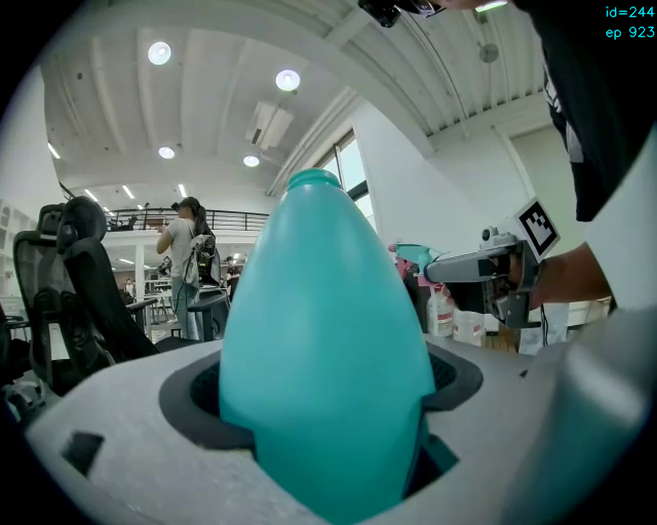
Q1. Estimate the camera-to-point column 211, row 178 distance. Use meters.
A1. about 4.50 m

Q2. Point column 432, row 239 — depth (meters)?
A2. about 2.04 m

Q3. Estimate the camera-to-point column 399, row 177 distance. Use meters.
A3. about 2.31 m

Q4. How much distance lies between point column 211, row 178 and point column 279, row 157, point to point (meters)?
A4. about 2.64 m

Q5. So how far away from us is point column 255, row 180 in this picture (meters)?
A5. about 5.60 m

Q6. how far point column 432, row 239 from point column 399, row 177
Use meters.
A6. about 1.20 m

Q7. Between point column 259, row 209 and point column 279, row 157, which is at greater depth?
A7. point column 259, row 209

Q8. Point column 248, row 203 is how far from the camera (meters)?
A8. about 5.56 m

